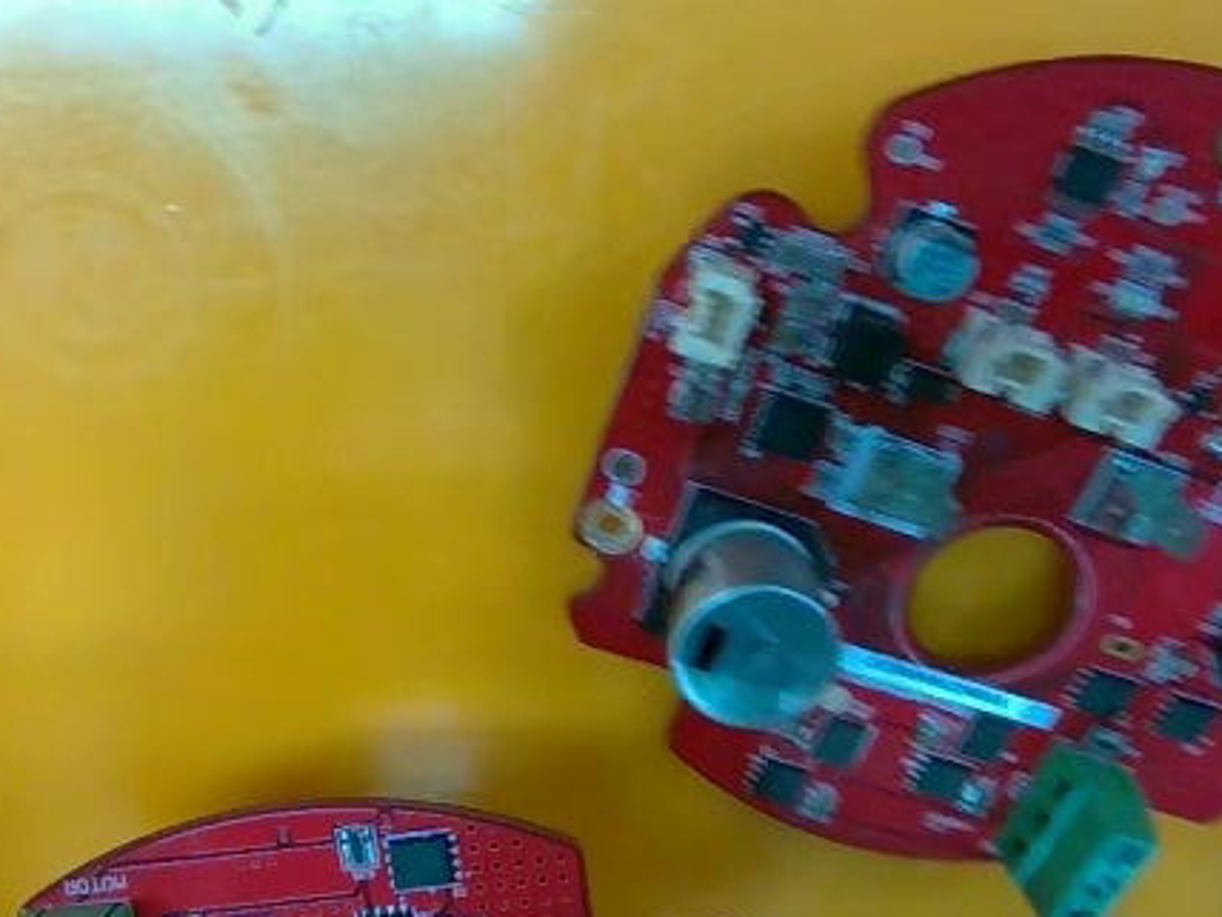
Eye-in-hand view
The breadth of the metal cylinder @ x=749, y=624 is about 1.6 cm.
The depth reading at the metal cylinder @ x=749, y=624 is 10.5 cm.
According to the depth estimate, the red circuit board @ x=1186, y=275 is 10.4 cm from the camera.
